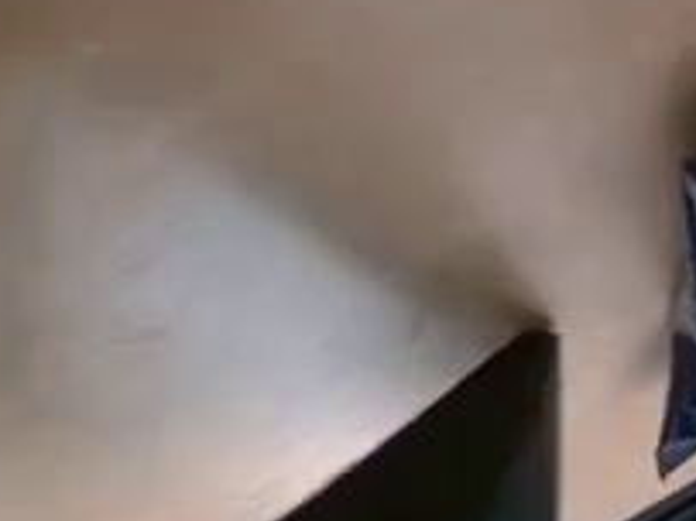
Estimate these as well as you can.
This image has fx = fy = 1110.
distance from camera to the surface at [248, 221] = 0.08 metres
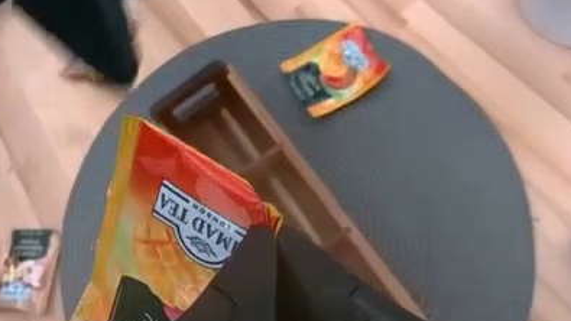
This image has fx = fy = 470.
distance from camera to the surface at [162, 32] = 0.45 metres
